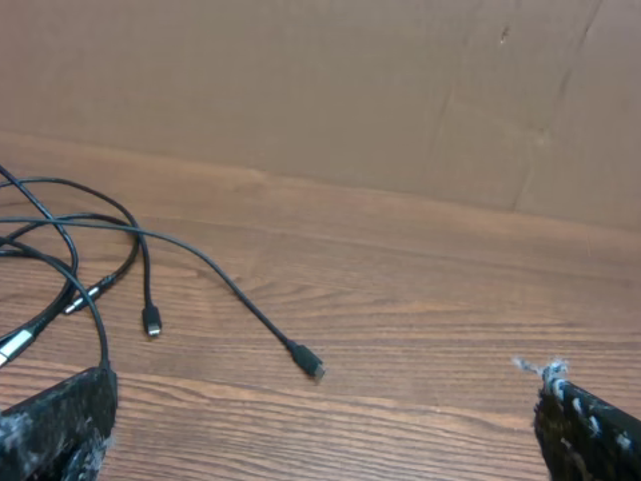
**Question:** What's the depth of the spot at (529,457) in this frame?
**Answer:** 0.280 m

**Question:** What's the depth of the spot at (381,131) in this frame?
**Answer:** 0.589 m

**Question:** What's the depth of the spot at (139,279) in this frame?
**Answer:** 0.376 m

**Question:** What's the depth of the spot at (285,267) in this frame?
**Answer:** 0.423 m

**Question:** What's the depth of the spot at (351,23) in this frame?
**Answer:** 0.526 m

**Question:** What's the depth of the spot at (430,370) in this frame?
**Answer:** 0.334 m

